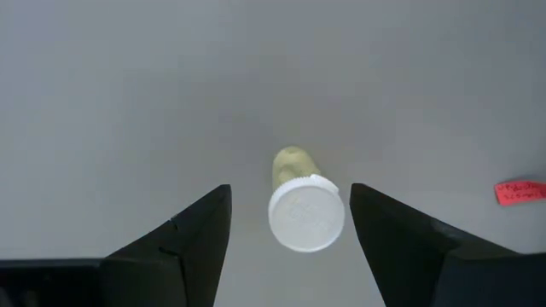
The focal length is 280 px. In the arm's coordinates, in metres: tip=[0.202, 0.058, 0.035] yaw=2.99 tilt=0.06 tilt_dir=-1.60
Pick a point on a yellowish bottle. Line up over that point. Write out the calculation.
Yellowish bottle: pixel (300, 202)
Where the gripper would land: (299, 201)
Error right in the image ≈ -0.001 m
Error up in the image ≈ 0.008 m
Image right, in the arm's axes = (cos(yaw), sin(yaw)) = (cos(2.99), sin(2.99)) = (-0.989, 0.151)
Image up, in the arm's axes = (-sin(yaw), cos(yaw)) = (-0.151, -0.989)
Move = error right · image right + error up · image up = -0.001 · (-0.989, 0.151) + 0.008 · (-0.151, -0.989) = (0.000, -0.008) m
New position = tip + move = (0.202, 0.058) + (0.000, -0.008) = (0.202, 0.050) m
Distance to move = √(0.000² + (-0.008)²) = 0.008 m
Lined up already (within 0.02 m)? 0.008 < 0.02, so yes
